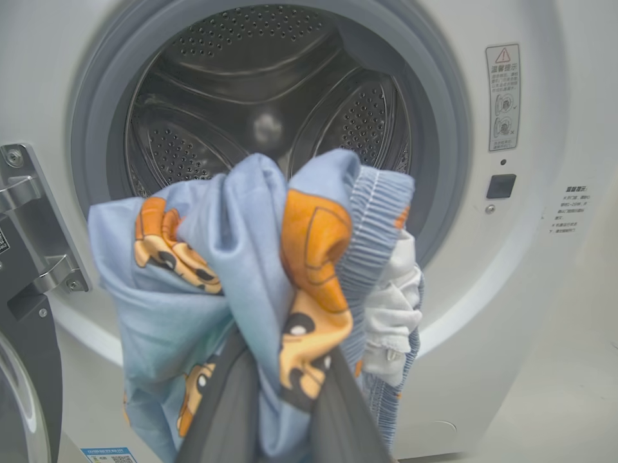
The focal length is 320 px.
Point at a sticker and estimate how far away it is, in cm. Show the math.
Pixel: (502, 55)
Edges: (502, 46), (505, 149)
Span in the image = sqrt((505 - 502)^2 + (149 - 46)^2) = 103 px
True span: about 7.7 cm
Depth = focal length * true span / span in the image = 320 * 7.7 / 103 = 23.9 cm
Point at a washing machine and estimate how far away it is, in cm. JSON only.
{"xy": [70, 103], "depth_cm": 22.9}
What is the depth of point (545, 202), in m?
0.274
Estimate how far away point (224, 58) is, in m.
0.506
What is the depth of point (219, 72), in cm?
51.4
